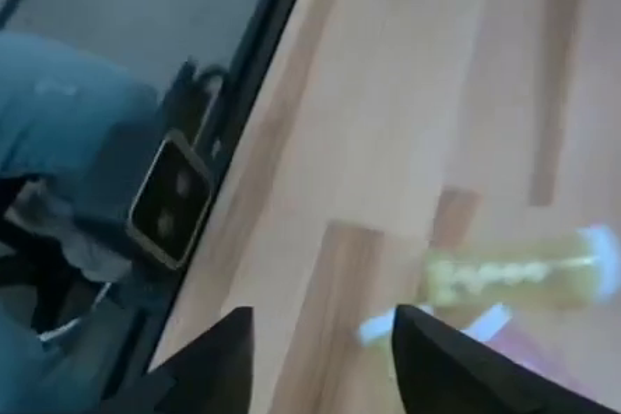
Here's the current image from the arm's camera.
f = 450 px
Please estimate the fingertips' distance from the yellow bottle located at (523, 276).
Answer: roughly 107 millimetres
